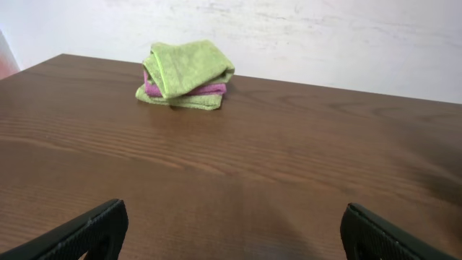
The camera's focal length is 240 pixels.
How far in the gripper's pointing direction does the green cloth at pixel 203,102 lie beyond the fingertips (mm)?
Around 366 mm forward.

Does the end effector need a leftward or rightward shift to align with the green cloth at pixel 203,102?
That's left.

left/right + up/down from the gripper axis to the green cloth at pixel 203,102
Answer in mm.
Go 58 mm left and 81 mm down.

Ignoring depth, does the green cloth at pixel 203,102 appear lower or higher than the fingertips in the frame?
In the frame, the green cloth at pixel 203,102 appears higher than the fingertips.

